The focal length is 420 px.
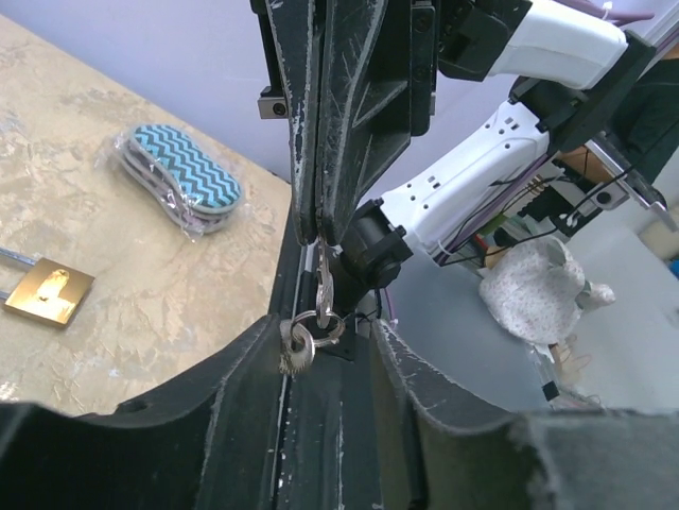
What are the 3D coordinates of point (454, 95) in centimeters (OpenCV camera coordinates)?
(18.6, -28.0, 70.6)

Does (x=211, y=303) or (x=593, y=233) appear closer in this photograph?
(x=211, y=303)

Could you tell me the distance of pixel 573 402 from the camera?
0.766 metres

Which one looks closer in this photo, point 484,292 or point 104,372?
point 104,372

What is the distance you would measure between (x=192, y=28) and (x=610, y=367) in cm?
277.6

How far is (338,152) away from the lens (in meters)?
0.121

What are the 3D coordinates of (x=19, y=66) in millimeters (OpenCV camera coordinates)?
(-417, -245, 523)

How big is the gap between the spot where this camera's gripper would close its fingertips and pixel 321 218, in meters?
0.046

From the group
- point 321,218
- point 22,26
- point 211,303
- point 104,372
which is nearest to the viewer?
point 321,218

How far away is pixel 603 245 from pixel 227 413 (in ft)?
11.228

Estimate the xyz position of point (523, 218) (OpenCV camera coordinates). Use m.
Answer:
(0.625, -0.141, 1.452)

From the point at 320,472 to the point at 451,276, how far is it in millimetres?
554

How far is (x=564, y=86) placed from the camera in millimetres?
421

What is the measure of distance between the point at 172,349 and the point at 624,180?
64.7 centimetres

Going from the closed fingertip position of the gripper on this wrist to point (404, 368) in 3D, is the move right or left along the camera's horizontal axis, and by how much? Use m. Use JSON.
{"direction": "right", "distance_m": 0.022}

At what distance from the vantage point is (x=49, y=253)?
38.0 cm

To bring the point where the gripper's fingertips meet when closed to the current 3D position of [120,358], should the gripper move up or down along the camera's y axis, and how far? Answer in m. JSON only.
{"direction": "down", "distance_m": 0.062}

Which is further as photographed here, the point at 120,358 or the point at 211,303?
the point at 211,303

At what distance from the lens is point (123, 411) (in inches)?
2.74

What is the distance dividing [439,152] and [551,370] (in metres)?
0.501

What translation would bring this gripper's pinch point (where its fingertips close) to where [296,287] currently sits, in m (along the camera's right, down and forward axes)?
(-0.058, 0.014, 0.407)

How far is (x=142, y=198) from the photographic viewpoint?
1.633 ft

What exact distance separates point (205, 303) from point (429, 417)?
0.420m

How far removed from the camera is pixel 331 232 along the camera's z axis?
121 mm

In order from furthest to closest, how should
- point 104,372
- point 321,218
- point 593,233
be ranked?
point 593,233 → point 104,372 → point 321,218

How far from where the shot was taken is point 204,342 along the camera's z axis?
1.366 feet

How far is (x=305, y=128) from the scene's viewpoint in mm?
122
